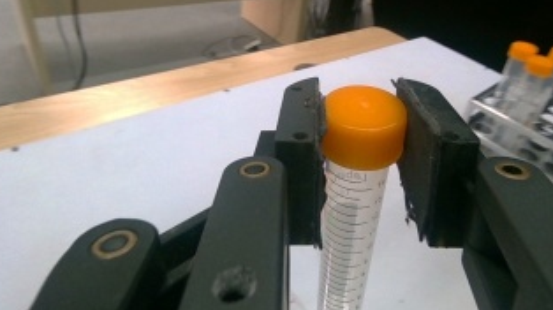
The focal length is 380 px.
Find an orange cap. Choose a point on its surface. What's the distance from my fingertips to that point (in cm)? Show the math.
Where the fingertips would meet: pixel (352, 112), depth ≈ 11.2 cm
Orange cap: pixel (367, 113), depth ≈ 9.6 cm
Forward = object depth - fingertip depth = 9.6 - 11.2 = -1.6 cm
Right of the fingertips ≈ 0.2 cm
Down from the fingertips ≈ 0.0 cm
Total distance = sqrt(forward^2 + right^2 + down^2) = sqrt((-1.6)^2 + 0.2^2 + 0.0^2) = 1.6 cm
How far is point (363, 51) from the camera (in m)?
0.639
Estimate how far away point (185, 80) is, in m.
0.483
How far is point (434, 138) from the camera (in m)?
0.079
